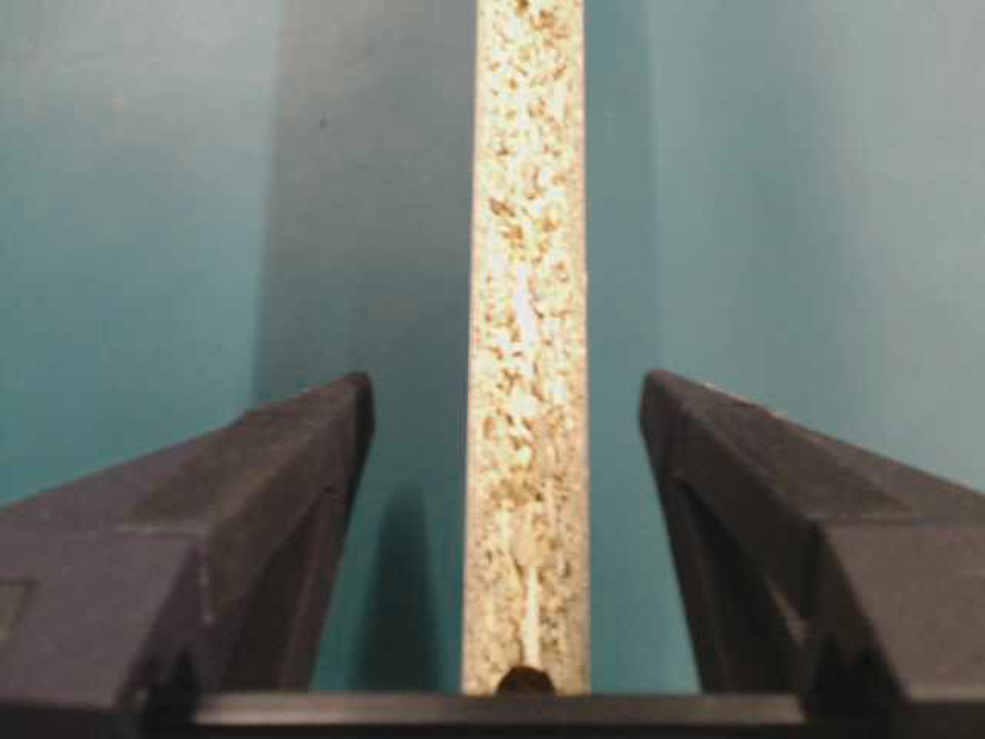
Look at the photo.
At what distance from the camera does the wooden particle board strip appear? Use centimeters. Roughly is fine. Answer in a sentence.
The distance between the camera and the wooden particle board strip comes out to 12 cm.

